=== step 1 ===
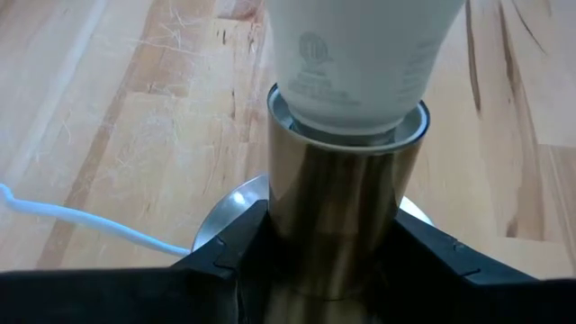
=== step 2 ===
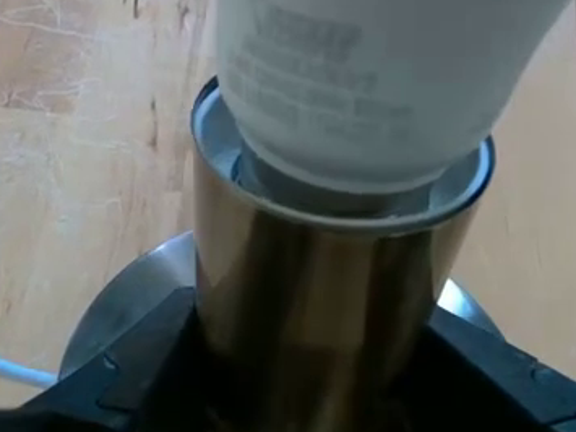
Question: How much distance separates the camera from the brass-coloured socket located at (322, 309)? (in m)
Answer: About 0.070 m

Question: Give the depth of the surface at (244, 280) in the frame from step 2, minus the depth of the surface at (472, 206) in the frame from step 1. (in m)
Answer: -0.122 m

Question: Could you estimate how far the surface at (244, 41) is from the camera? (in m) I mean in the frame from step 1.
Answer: About 0.237 m

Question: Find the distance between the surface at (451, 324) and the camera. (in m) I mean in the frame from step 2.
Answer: About 0.089 m

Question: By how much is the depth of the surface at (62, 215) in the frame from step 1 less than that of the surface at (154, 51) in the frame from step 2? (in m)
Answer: 0.053 m

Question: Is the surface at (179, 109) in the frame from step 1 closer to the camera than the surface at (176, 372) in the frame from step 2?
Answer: Nope

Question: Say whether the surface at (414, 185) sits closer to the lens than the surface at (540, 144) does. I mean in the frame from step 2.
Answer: Yep

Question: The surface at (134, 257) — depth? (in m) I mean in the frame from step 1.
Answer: About 0.169 m

